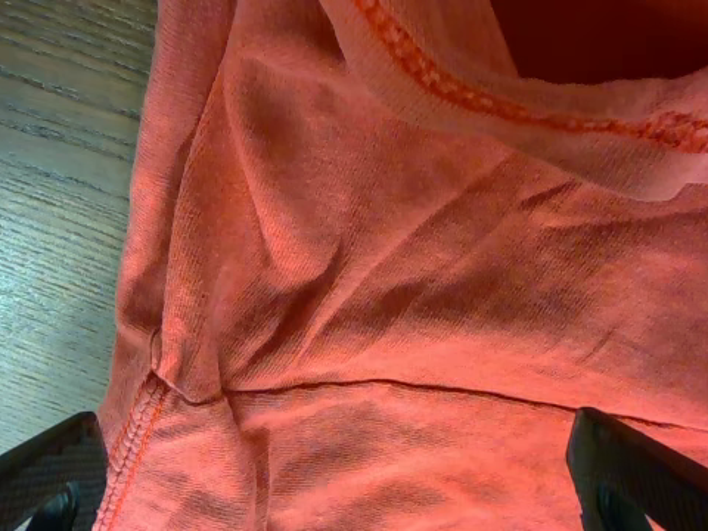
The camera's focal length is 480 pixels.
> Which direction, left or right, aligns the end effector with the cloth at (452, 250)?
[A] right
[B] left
A
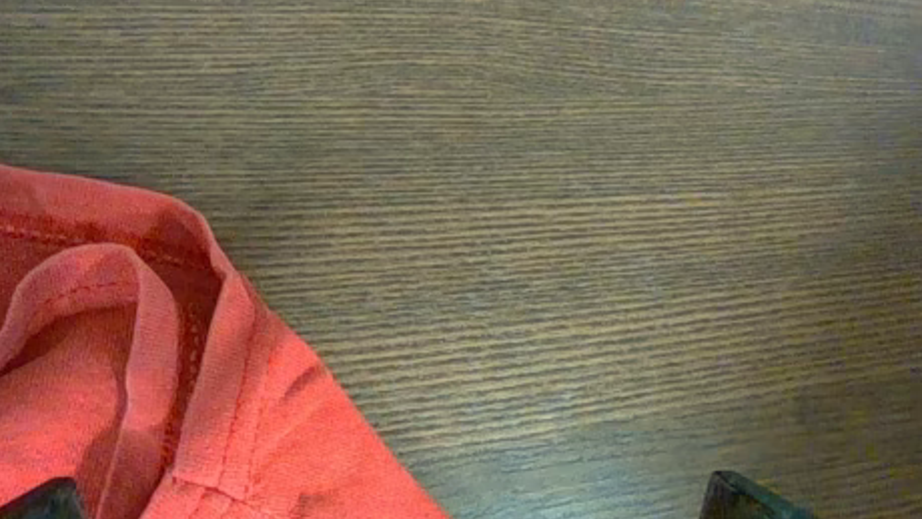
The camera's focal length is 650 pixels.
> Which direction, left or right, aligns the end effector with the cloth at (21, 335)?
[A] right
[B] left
B
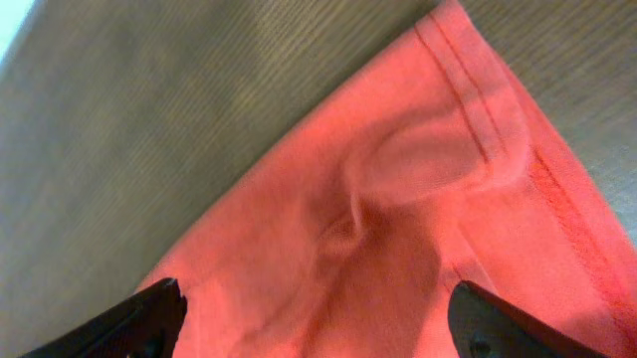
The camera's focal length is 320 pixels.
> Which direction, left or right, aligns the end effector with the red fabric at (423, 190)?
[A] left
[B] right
B
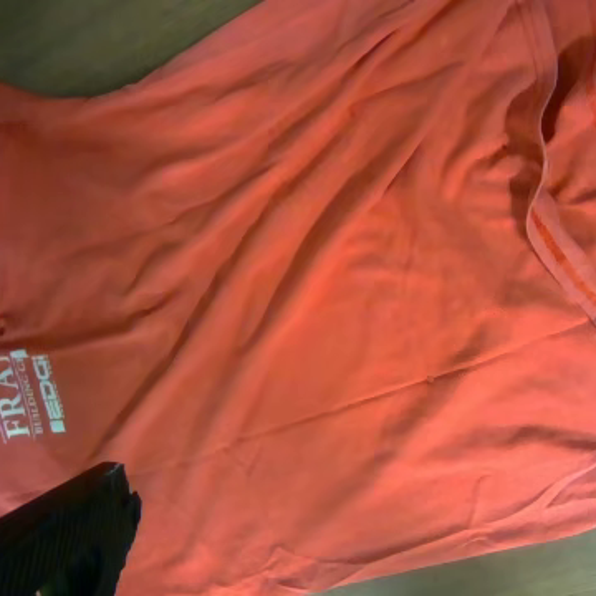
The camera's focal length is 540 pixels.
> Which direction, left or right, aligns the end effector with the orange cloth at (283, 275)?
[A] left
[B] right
A
